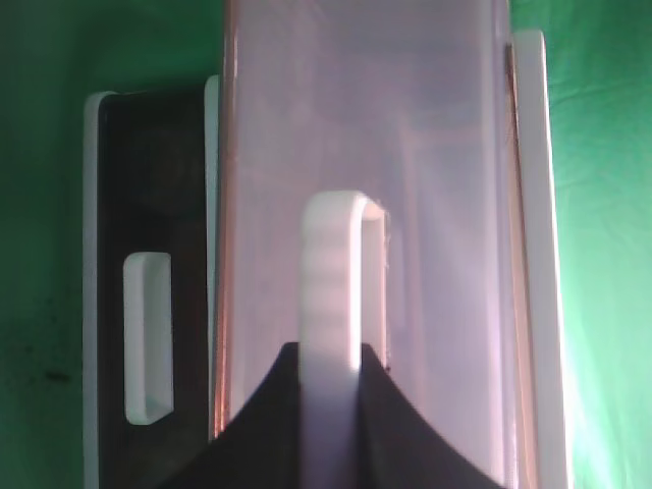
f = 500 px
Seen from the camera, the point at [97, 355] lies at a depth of 28.9cm.
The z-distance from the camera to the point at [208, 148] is 29.4cm.
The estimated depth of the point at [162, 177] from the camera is 29.9cm.
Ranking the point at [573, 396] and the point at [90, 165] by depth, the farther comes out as the point at [573, 396].
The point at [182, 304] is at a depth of 28.6cm.
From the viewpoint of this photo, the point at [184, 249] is 29.0cm away.
